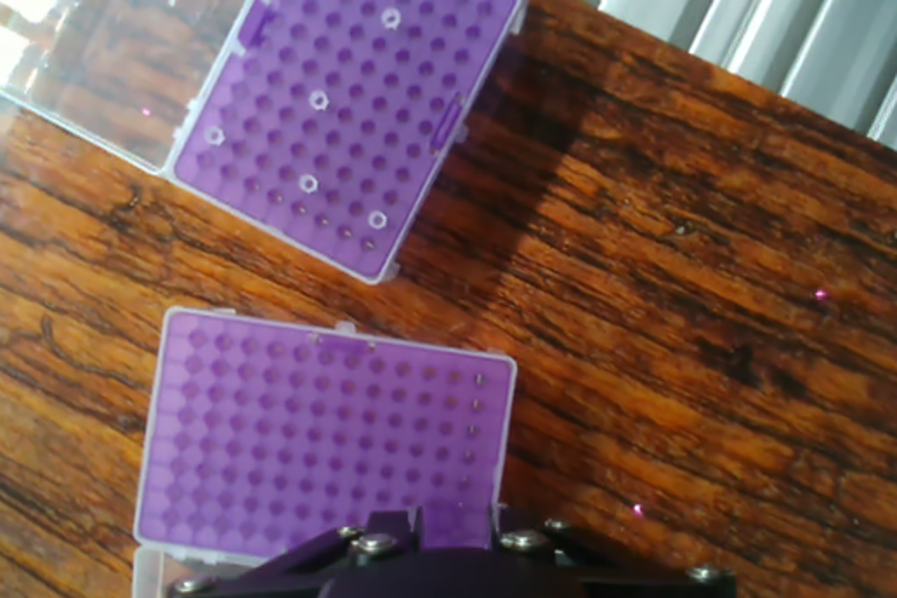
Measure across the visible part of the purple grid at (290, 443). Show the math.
Actual size ≈ 12.3 cm
Opposite edges: (153, 423), (498, 474)
Apparent size = √((498 − 153)² + (474 − 423)²) = 349 px
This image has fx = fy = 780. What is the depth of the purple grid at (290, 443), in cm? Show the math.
Distance from the camera = focal length × actual size ÷ apparent size = 780 × 12.3 ÷ 349 = 27.5 cm
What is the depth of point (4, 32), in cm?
31.6
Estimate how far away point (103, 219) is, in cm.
31.6
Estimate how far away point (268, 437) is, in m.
0.277
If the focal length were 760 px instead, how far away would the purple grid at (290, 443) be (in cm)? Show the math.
Distance from the camera = focal length × actual size ÷ apparent size = 760 × 12.3 ÷ 349 = 26.8 cm
